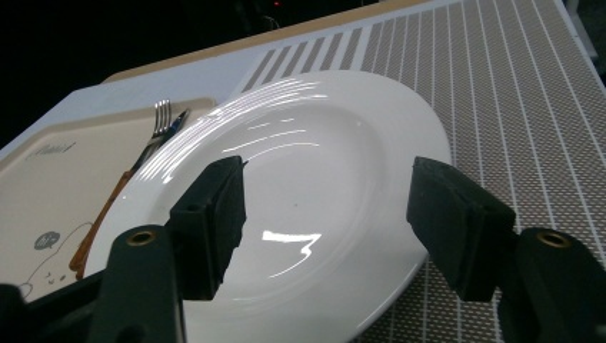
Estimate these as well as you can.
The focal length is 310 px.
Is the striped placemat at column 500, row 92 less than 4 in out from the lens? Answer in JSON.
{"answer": false}
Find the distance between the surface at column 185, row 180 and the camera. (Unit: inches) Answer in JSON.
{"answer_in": 9}
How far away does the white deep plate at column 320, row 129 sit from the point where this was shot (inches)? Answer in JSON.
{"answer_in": 9}
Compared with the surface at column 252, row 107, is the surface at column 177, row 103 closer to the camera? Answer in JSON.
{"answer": false}
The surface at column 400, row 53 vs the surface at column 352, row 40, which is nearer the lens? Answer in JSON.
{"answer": "surface at column 400, row 53"}
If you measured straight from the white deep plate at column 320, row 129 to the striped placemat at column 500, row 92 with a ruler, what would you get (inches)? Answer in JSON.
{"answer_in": 5}
